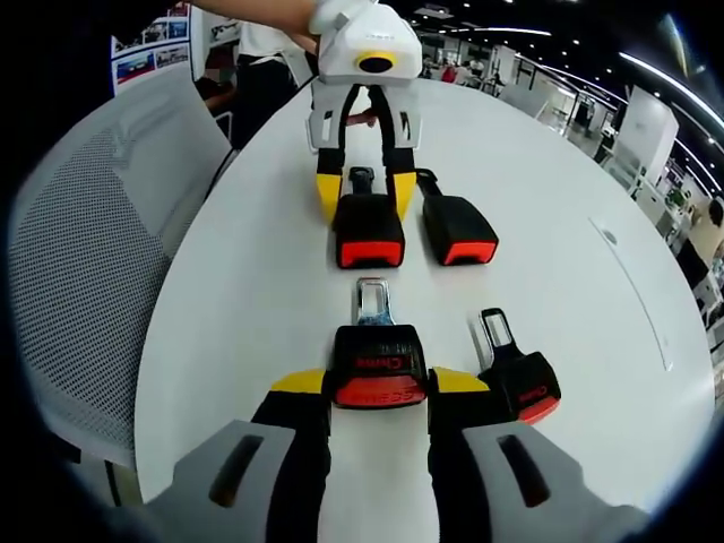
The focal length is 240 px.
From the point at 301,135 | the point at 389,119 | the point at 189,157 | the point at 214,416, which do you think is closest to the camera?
the point at 214,416

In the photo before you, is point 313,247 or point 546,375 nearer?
point 546,375

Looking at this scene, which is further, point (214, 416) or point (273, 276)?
point (273, 276)

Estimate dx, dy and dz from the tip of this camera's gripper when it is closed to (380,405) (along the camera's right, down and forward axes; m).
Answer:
(0.001, 0.007, -0.018)

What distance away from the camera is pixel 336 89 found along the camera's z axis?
0.15m

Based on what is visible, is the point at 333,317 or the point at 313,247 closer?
the point at 333,317

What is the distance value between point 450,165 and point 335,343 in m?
0.31

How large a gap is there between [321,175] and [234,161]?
0.24m

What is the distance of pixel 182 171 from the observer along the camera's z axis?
0.729ft

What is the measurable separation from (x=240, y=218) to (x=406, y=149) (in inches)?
6.98

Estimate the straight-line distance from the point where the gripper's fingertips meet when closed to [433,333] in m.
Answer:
0.05

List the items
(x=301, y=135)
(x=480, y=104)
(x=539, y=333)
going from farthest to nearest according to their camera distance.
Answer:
(x=480, y=104) > (x=301, y=135) > (x=539, y=333)

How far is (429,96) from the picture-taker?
0.71m

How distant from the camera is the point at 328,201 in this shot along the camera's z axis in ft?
0.64

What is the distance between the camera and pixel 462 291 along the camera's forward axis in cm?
17.9

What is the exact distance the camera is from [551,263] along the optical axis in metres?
0.21

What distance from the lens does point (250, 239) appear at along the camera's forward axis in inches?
7.95

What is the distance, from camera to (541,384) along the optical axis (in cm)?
10.3

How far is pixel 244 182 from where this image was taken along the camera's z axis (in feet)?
0.88

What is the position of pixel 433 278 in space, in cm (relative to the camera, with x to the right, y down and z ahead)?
(5.0, 0.7, 18.5)

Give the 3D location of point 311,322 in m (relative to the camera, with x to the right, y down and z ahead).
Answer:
(-0.039, 0.036, 0.155)

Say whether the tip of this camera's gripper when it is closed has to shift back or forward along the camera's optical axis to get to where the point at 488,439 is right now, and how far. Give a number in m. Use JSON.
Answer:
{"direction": "back", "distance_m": 0.076}

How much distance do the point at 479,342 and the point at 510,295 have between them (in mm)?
58

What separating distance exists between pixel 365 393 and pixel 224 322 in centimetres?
11.4

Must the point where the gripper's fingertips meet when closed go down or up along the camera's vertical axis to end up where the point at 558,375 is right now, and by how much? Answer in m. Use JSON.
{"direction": "down", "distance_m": 0.021}

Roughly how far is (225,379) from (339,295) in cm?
10.1

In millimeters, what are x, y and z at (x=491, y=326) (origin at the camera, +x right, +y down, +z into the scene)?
(84, 39, 148)
